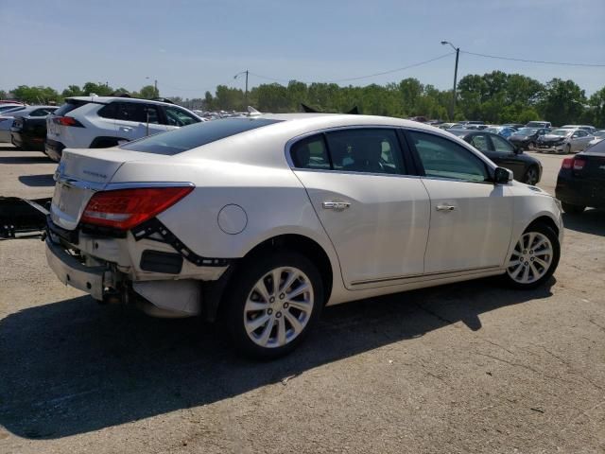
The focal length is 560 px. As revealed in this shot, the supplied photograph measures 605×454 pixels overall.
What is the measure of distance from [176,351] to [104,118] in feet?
28.1

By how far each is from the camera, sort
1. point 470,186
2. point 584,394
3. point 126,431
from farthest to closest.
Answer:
point 470,186 → point 584,394 → point 126,431

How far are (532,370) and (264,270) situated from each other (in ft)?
6.39

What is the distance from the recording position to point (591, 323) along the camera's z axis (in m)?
4.70

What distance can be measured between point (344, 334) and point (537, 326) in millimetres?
1638

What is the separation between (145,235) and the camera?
310 cm

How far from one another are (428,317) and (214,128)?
2.32 m

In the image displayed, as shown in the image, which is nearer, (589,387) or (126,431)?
(126,431)

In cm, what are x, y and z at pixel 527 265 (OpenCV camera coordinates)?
(217, 37, 538)

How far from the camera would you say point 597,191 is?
29.2 ft

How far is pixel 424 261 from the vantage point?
4.40 m

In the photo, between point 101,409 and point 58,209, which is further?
point 58,209

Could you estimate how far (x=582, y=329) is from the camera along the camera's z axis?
454 cm

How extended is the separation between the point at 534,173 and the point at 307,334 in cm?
1189

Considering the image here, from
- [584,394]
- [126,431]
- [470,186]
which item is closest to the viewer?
[126,431]

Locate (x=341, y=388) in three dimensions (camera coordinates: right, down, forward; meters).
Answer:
(0.24, 0.98, 3.39)

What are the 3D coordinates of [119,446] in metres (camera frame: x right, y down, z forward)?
(-0.89, 1.07, 2.70)

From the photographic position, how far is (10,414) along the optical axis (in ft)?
9.59

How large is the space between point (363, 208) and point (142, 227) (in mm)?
1562

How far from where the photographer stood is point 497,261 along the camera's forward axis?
16.4 feet

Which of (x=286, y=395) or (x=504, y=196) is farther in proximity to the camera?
(x=504, y=196)

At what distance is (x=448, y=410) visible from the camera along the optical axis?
320 cm

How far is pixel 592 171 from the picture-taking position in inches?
354
